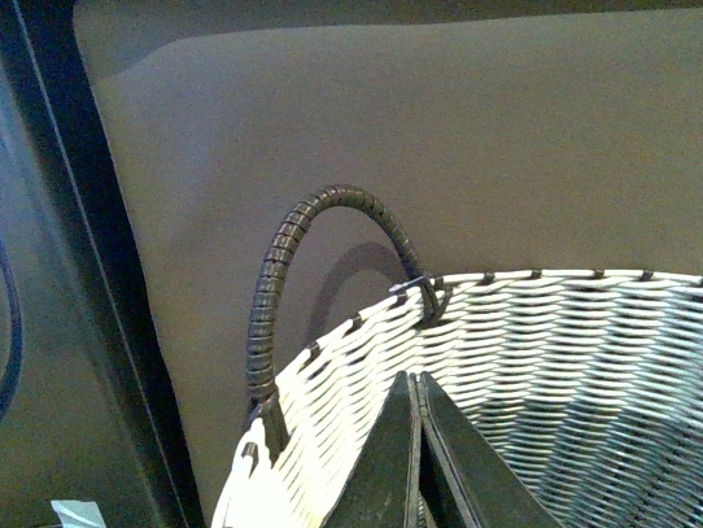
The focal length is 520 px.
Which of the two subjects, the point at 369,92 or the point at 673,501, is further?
the point at 673,501

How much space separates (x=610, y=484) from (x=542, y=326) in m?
0.174

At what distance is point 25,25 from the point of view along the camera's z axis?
273 millimetres

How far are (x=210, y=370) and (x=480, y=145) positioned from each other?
0.260m

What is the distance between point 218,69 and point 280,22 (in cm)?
4.3

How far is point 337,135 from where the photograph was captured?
11.95 inches

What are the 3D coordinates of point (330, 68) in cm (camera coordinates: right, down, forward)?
(-1.2, -10.8, 28.5)

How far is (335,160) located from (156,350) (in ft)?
0.724

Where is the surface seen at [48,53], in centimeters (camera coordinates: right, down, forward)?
(-16.8, -11.6, 28.7)

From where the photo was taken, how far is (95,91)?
29.6 centimetres

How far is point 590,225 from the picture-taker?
0.329 metres

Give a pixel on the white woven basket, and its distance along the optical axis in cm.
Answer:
(566, 289), 34.5 cm

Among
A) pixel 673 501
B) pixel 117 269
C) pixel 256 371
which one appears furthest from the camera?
pixel 673 501

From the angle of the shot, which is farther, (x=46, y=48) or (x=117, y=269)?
(x=117, y=269)

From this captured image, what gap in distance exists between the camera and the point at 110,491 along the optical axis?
1.483 feet

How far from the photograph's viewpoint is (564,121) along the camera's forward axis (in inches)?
11.65

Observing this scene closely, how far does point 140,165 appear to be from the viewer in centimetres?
31.7

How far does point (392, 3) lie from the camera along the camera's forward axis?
0.884 feet
